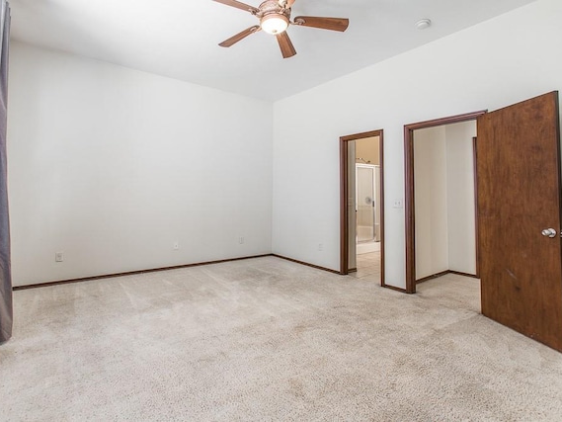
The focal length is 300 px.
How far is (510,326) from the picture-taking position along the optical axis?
2.53 meters

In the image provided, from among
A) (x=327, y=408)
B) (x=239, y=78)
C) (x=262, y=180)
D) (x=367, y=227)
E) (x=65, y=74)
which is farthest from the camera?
(x=367, y=227)

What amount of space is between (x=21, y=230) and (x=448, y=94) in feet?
16.6

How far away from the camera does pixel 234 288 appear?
365 centimetres

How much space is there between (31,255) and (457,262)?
18.7ft

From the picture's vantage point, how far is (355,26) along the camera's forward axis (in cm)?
305

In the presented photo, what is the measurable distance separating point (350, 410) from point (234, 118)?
470 cm

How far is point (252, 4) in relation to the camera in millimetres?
2702

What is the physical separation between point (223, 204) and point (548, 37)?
4386 mm

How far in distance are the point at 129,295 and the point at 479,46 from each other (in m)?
4.50

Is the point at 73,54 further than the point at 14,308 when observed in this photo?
Yes

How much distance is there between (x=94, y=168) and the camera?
3938 mm

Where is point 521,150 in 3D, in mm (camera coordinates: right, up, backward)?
(1968, 492, -2432)

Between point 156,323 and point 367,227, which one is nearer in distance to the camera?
point 156,323

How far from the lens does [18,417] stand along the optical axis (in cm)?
147

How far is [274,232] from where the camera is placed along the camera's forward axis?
18.7 feet

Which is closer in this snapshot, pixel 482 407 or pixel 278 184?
pixel 482 407

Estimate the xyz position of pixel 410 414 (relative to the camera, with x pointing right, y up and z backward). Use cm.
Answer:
(66, -103, -151)

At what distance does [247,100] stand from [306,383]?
4.78 metres

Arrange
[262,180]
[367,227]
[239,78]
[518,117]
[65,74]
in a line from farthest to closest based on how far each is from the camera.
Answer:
[367,227] → [262,180] → [239,78] → [65,74] → [518,117]

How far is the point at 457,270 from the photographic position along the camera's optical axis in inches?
174

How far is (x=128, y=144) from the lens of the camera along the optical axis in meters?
4.20

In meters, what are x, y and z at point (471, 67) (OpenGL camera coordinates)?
(1.92, 1.44, -2.99)
